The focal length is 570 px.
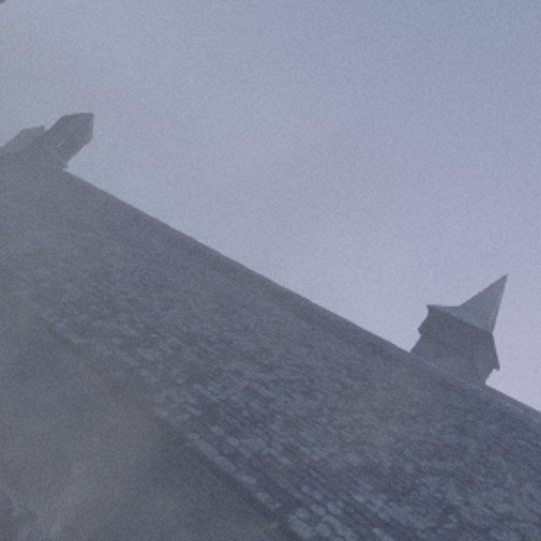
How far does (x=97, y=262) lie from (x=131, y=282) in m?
2.06

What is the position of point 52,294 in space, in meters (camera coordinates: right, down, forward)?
(-6.63, 0.85, 19.97)

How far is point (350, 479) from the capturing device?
1266 centimetres

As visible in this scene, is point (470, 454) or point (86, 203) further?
point (86, 203)

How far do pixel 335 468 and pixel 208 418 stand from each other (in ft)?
11.1

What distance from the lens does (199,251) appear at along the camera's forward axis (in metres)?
27.1

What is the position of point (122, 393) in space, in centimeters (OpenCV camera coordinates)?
(-348, 311, 1515)

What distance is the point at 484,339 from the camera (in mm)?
30023

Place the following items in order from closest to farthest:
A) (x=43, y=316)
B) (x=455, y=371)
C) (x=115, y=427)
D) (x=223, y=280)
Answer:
(x=115, y=427) < (x=43, y=316) < (x=223, y=280) < (x=455, y=371)

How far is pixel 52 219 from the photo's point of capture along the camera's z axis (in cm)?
2748

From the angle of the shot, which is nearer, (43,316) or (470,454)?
(470,454)

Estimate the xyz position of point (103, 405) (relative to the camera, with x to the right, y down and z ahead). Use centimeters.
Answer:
(-402, 347, 1545)

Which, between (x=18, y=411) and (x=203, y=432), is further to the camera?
(x=18, y=411)

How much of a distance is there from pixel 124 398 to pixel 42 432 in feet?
7.67

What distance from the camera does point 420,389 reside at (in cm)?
1734

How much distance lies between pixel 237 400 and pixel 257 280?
9751 mm

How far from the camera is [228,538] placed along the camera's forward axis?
11787 millimetres

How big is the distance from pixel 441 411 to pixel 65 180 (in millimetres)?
26098

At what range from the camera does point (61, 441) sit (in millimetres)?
15355

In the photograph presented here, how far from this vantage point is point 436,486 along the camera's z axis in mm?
12684

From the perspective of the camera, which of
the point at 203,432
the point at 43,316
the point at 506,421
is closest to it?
the point at 203,432

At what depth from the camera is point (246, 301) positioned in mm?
22464

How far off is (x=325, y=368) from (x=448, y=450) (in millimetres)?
4939
